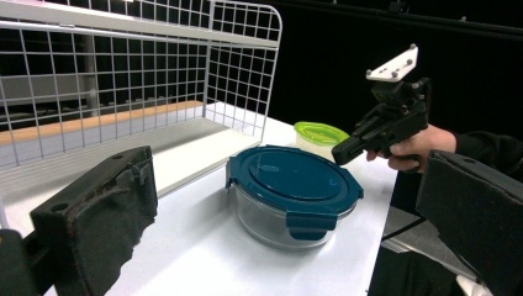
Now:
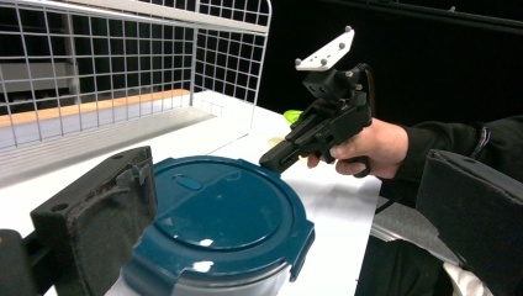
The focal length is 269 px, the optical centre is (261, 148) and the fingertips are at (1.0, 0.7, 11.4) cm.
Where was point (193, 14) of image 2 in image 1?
[206, 32]
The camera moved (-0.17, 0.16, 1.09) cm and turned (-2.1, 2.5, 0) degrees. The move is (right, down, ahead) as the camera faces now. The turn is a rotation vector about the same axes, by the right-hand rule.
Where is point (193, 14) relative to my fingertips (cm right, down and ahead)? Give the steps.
In image 1: (206, 32)
Lens distortion: small
With the camera's turn undone = (206, 32) rotated by (2.1, -2.5, 0) degrees = (193, 19)
Parallax in y = 19 - 14 = 5 px, too small to triangulate
Depth by eye ≈ 29.6 cm
Right of the camera ≈ -7.6 cm
Down from the camera ≈ -14.9 cm
From the fingertips = (right, down, depth) - fingertips = (-7.6, -14.9, 29.6) - (1.0, 0.7, 11.4) = (-8.6, -15.6, 18.2) cm
Between the fingers? no
